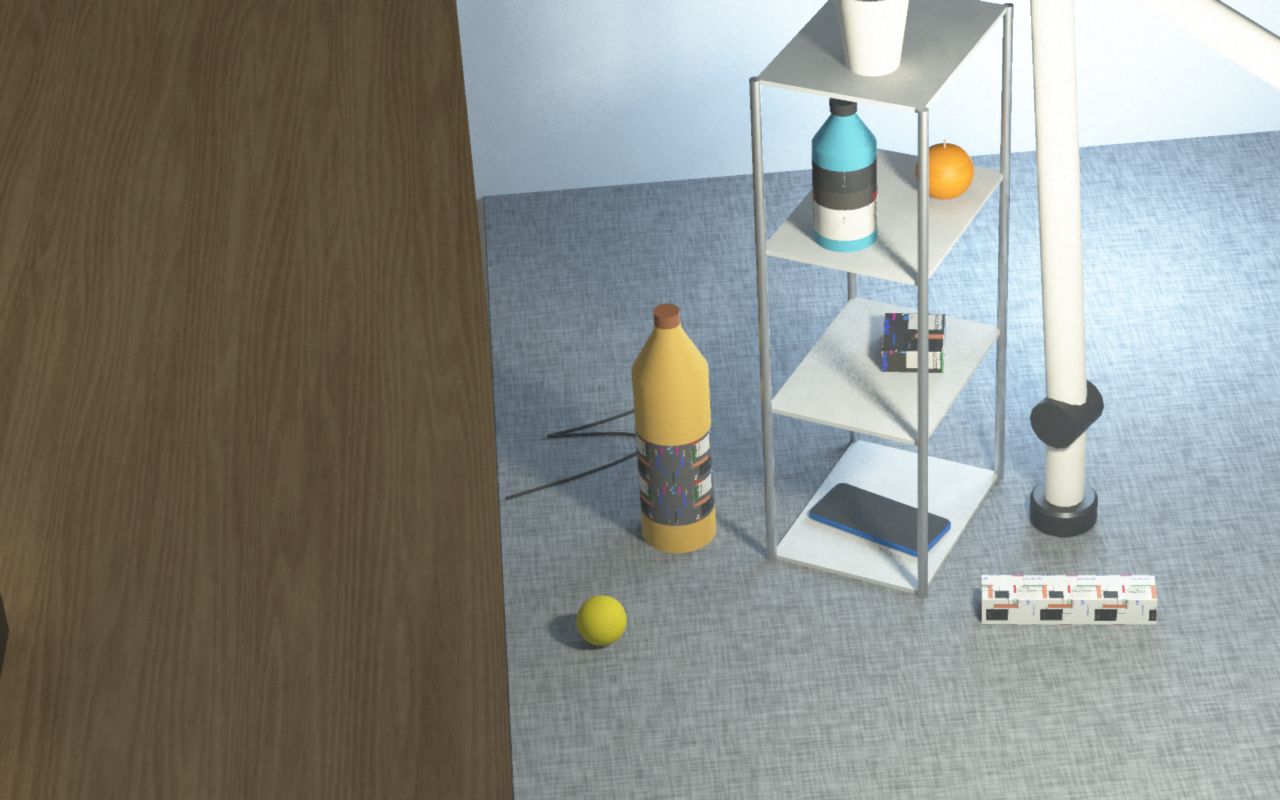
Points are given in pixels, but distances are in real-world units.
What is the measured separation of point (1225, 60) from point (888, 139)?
48.8 centimetres

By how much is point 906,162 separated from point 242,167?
9.247 ft

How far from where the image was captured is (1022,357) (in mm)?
3667

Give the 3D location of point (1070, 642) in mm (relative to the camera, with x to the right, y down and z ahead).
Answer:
(481, 271, 3191)

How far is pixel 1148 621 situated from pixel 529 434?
2.723 feet

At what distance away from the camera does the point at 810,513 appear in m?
3.395

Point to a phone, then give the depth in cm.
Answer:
(876, 518), 337.8 cm

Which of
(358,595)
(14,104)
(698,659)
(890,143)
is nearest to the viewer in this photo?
(698,659)

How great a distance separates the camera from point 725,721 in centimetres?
311.2

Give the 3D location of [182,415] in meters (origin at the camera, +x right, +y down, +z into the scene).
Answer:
(-0.816, 0.028, 5.094)

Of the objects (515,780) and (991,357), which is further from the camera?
(991,357)

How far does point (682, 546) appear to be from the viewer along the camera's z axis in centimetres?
336.0

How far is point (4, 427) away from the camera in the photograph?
5094 mm

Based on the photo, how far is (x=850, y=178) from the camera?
304.4 cm

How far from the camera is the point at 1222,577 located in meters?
3.272

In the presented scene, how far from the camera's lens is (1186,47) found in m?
4.029

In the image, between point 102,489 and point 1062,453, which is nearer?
point 1062,453

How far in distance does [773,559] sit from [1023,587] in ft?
0.997
